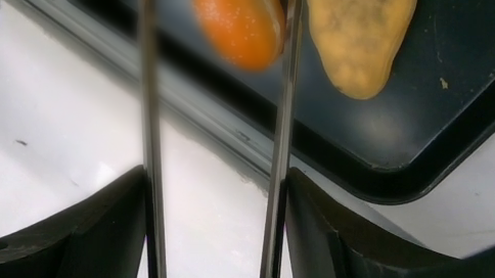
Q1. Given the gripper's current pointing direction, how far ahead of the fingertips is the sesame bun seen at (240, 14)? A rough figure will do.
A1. 0.13 m.

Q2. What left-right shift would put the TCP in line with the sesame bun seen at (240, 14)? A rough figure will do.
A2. 0.01 m to the right.

